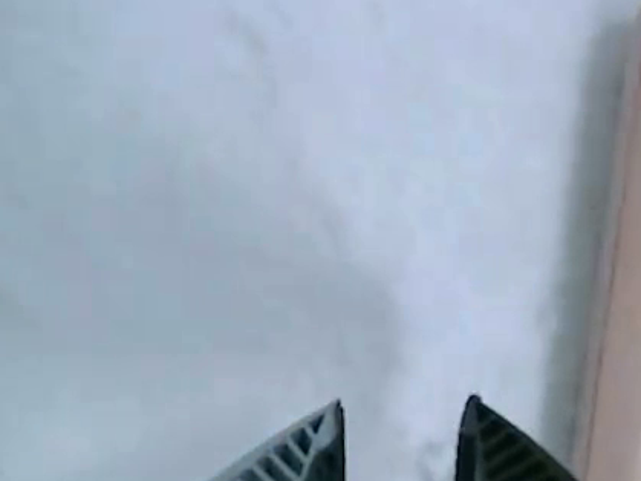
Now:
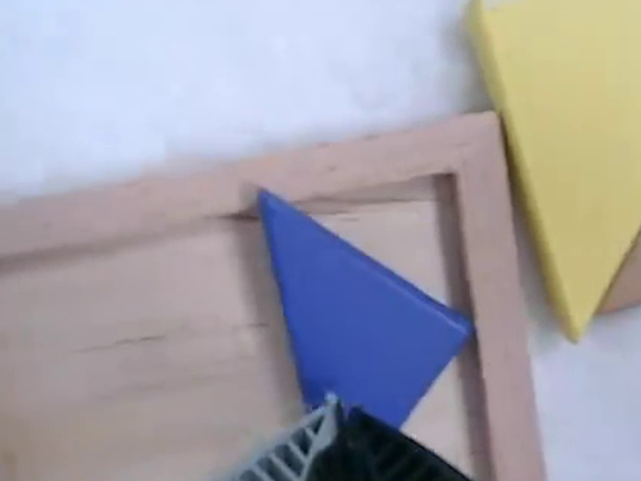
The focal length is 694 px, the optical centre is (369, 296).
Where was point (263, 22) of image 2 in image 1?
out of view
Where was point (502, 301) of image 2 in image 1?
out of view
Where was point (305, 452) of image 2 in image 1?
on the gripper
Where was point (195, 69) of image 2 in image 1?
out of view
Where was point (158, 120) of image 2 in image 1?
out of view
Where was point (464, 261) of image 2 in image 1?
out of view
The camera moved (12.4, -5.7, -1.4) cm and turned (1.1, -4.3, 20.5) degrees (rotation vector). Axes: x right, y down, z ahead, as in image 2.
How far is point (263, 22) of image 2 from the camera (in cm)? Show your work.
Same point in image 1: out of view, so can't triangulate
Depth ~ 11.7 cm
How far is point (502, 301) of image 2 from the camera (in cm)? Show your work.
Same point in image 1: out of view, so can't triangulate
Depth ~ 12.6 cm
